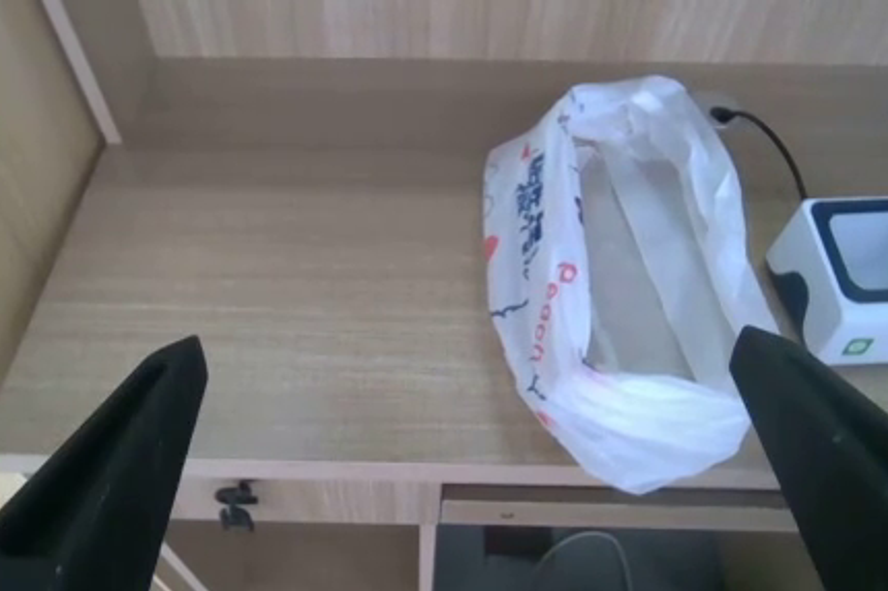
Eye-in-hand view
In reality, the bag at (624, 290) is 18.4cm wide.
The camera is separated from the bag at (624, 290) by 52.2cm.
